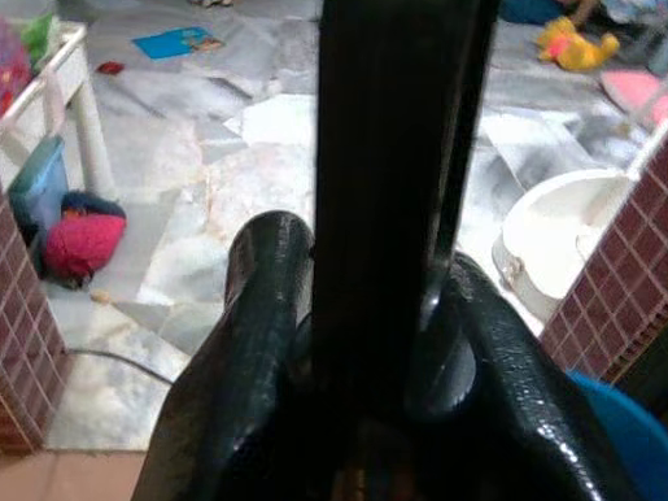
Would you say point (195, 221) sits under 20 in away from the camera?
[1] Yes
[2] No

[2] No

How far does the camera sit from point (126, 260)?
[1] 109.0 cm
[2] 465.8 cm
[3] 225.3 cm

[1] 109.0 cm

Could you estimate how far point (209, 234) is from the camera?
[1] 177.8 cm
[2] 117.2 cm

[2] 117.2 cm

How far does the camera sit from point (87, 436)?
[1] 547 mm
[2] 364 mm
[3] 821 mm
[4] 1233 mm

[3] 821 mm

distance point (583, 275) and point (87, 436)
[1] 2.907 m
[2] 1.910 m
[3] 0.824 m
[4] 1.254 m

[3] 0.824 m

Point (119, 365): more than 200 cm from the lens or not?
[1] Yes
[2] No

[2] No

